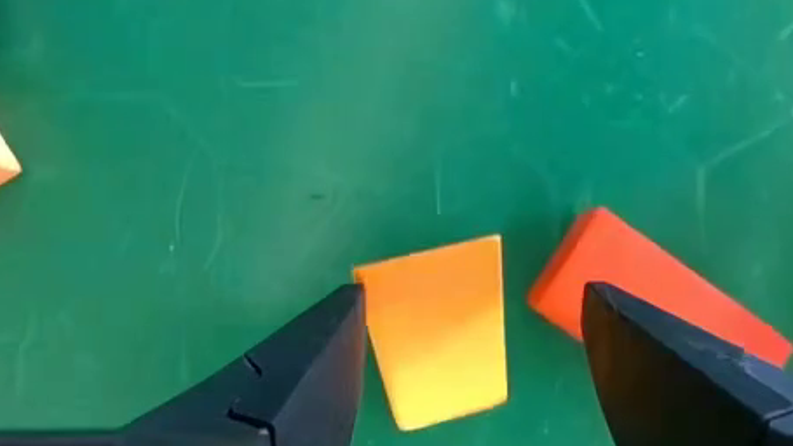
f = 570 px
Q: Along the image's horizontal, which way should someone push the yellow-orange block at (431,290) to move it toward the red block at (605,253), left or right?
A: right
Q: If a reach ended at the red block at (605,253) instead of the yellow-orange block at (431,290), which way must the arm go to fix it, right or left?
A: left
